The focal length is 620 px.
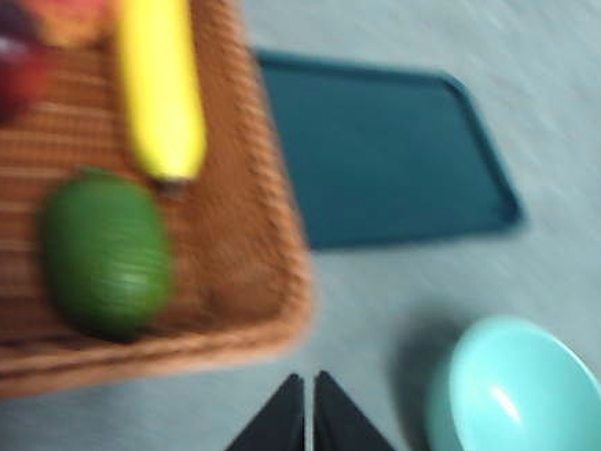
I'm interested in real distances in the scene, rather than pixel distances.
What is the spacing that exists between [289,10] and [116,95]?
0.20m

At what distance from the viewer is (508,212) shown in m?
0.52

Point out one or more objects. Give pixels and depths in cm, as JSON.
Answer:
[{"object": "woven basket", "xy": [257, 322], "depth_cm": 29.5}, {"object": "avocado", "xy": [107, 253], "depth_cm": 27.2}, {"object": "banana", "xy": [161, 47], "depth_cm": 35.7}, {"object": "dark flat tray", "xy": [374, 153], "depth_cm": 47.6}]

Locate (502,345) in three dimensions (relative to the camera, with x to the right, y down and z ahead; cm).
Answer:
(12.5, 7.4, 38.3)

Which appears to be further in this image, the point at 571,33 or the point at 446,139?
the point at 571,33

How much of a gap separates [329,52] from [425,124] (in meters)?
0.10

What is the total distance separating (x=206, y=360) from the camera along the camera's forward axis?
0.890ft

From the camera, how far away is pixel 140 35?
14.03 inches

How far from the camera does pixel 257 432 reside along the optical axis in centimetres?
9.6

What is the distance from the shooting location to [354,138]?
0.47 metres

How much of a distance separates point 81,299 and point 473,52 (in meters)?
0.48

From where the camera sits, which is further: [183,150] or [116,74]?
[116,74]

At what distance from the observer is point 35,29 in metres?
0.31

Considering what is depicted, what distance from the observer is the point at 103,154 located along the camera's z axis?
1.169ft

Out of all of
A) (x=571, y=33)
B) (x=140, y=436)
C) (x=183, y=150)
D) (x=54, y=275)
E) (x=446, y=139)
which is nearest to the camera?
(x=54, y=275)

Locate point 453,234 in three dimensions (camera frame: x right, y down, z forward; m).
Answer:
(0.116, 0.007, 0.471)

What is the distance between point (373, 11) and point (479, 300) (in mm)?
284

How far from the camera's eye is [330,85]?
0.49 meters
